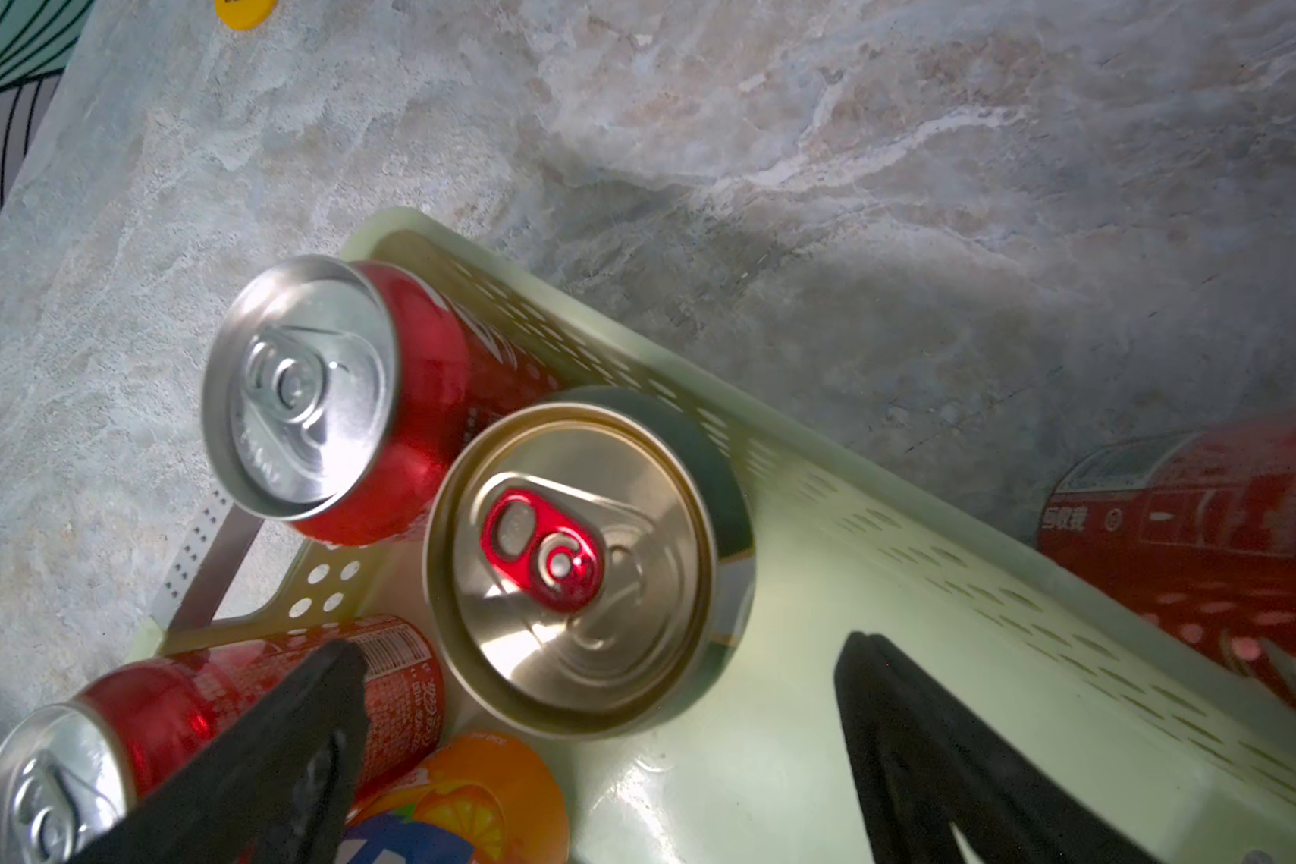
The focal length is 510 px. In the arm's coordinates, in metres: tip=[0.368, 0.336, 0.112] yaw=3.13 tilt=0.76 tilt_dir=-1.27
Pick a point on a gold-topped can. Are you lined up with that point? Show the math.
Gold-topped can: at (591, 545)
Spot straight below the gripper: (625, 738)
Gap right in the picture ~ -0.006 m
Gap up in the picture ~ 0.035 m
Picture right, in the arm's axes = (cos(yaw), sin(yaw)) = (cos(3.13), sin(3.13)) = (-1.000, 0.012)
Picture up, in the arm's axes = (-sin(yaw), cos(yaw)) = (-0.012, -1.000)
Move = gap right * picture right + gap up * picture up = -0.006 * (-1.000, 0.012) + 0.035 * (-0.012, -1.000) = (0.006, -0.035) m
New position = tip + move = (0.368, 0.336) + (0.006, -0.035) = (0.374, 0.301) m
Distance to move = sqrt(0.006**2 + (-0.035)**2) = 0.036 m
Lined up (within 0.02 m)? 0.036 >= 0.02, so no
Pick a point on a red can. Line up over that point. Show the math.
Red can: at (358, 377)
Spot straight below the gripper: (625, 738)
Gap right in the picture ~ -0.057 m
Gap up in the picture ~ 0.068 m
Picture right, in the arm's axes = (cos(yaw), sin(yaw)) = (cos(3.13), sin(3.13)) = (-1.000, 0.012)
Picture up, in the arm's axes = (-sin(yaw), cos(yaw)) = (-0.012, -1.000)
Move = gap right * picture right + gap up * picture up = -0.057 * (-1.000, 0.012) + 0.068 * (-0.012, -1.000) = (0.056, -0.069) m
New position = tip + move = (0.368, 0.336) + (0.056, -0.069) = (0.424, 0.267) m
Distance to move = sqrt(0.056**2 + (-0.069)**2) = 0.089 m
Lined up before moving (within 0.02 m)? 0.089 >= 0.02, so no
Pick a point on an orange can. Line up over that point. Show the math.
Orange can: at (459, 839)
Spot straight below the gripper: (625, 738)
Gap right in the picture ~ -0.062 m
Gap up in the picture ~ -0.041 m
Picture right, in the arm's axes = (cos(yaw), sin(yaw)) = (cos(3.13), sin(3.13)) = (-1.000, 0.012)
Picture up, in the arm's axes = (-sin(yaw), cos(yaw)) = (-0.012, -1.000)
Move = gap right * picture right + gap up * picture up = -0.062 * (-1.000, 0.012) + (-0.041) * (-0.012, -1.000) = (0.062, 0.040) m
New position = tip + move = (0.368, 0.336) + (0.062, 0.040) = (0.430, 0.376) m
Distance to move = sqrt(0.062**2 + 0.040**2) = 0.074 m
Lined up before moving (within 0.02 m)? 0.074 >= 0.02, so no
